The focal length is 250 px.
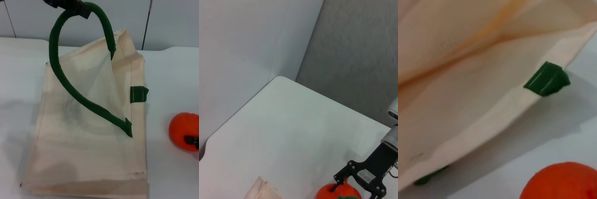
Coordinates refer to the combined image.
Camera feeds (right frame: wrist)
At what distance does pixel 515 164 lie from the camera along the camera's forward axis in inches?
10.07

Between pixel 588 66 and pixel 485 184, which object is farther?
pixel 588 66

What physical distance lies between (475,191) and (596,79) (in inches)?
8.26

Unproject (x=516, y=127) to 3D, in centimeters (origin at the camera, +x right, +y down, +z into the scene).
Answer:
(2.3, 3.3, 29.2)

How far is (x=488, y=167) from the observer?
10.24 inches

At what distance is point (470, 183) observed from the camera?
25.1cm

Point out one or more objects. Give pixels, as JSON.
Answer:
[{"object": "orange", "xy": [571, 182]}, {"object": "bag", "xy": [459, 82]}]

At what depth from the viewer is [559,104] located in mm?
307

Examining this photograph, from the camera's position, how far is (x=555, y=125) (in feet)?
0.930

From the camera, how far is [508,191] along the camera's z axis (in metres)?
0.236

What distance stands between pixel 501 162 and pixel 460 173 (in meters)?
0.043

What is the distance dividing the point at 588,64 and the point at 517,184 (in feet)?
0.691

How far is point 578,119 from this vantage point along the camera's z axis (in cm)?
28.4

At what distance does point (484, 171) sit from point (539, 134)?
7.2 centimetres

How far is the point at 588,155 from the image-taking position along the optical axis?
0.246 m

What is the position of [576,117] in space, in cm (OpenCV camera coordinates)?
(9.1, 2.1, 28.6)
